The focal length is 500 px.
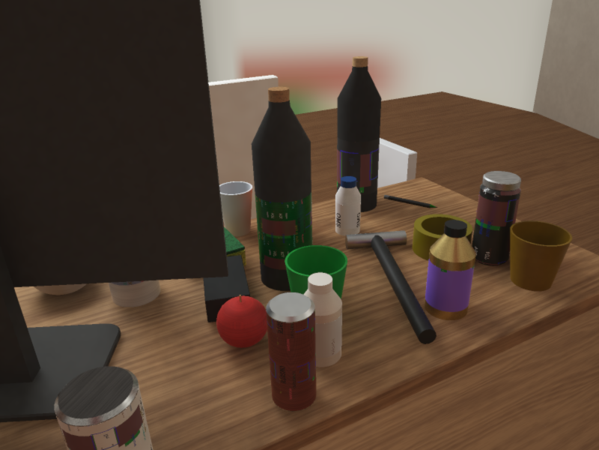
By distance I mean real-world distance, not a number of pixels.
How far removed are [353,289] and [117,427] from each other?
441mm

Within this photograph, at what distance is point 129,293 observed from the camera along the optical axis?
76.3 cm

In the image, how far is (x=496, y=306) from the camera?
2.457ft

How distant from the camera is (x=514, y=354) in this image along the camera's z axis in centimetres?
200.5

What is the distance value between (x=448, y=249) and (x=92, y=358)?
19.60 inches

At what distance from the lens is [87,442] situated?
1.445 ft

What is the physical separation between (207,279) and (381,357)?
0.288 m

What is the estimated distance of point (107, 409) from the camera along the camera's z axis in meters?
0.442

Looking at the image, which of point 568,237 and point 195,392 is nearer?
point 195,392

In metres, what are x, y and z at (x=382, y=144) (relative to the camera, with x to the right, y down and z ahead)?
(0.376, -0.362, 2.243)

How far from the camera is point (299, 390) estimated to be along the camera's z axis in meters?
0.558

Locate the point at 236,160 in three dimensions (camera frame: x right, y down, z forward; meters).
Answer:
(-0.253, -0.262, 2.012)

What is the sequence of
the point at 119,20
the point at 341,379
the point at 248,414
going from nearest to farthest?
the point at 119,20 → the point at 248,414 → the point at 341,379

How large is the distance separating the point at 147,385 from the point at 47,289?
0.902 feet

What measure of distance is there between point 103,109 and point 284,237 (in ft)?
1.109

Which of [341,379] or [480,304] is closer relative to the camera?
[341,379]

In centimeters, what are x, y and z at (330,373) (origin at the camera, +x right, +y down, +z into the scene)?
(3.9, 18.7, 63.1)

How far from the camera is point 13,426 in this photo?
56.8cm

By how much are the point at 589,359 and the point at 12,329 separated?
6.782ft

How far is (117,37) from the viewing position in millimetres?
475

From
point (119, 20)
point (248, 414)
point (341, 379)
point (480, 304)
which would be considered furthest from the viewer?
point (480, 304)

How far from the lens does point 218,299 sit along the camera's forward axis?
0.718 meters

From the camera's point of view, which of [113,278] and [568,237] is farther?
[568,237]
